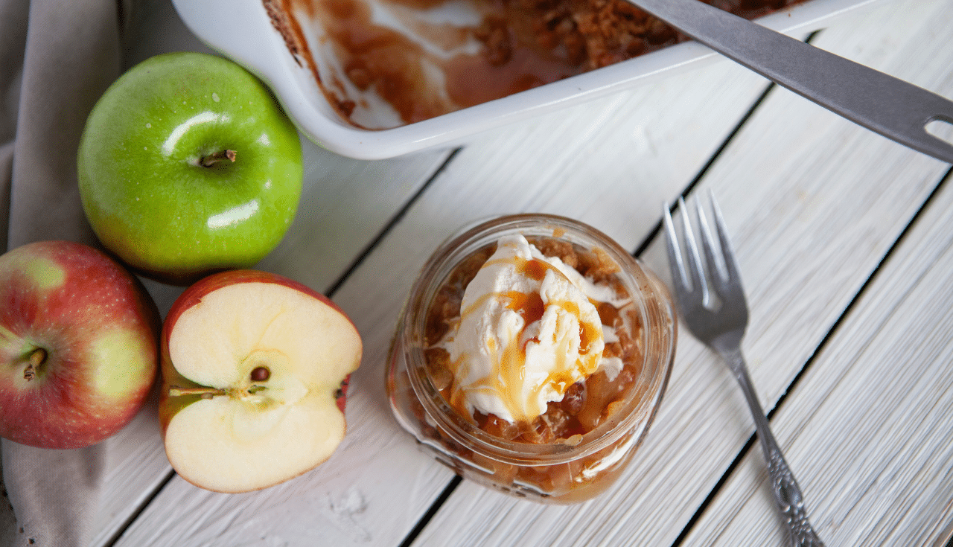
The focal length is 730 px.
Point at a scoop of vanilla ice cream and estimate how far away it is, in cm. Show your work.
Location: (525, 333)
Opposite edges: (483, 411), (563, 263)
Size in pixels = sqrt((563 - 483)^2 + (411 - 263)^2) = 168 px
True size: about 5.0 cm
Distance = focal length * true size / size in pixels = 730 * 5.0 / 168 = 21.7 cm
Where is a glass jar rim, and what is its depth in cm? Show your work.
Location: (466, 427)
Opposite edges: (429, 257), (639, 437)
Size in pixels = sqrt((639 - 429)^2 + (437 - 257)^2) = 277 px
True size: about 8.7 cm
Distance = focal length * true size / size in pixels = 730 * 8.7 / 277 = 22.9 cm
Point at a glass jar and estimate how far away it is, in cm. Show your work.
Location: (555, 455)
Opposite edges: (387, 389), (673, 357)
Size in pixels = sqrt((673 - 387)^2 + (389 - 357)^2) = 288 px
True size: about 9.3 cm
Distance = focal length * true size / size in pixels = 730 * 9.3 / 288 = 23.6 cm
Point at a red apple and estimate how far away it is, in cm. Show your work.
Location: (252, 380)
Opposite edges: (222, 491), (281, 277)
Size in pixels = sqrt((281 - 222)^2 + (491 - 277)^2) = 222 px
True size: about 7.3 cm
Distance = focal length * true size / size in pixels = 730 * 7.3 / 222 = 24.0 cm
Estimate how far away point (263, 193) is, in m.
0.24
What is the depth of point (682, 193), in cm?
28.5
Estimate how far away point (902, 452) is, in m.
0.28
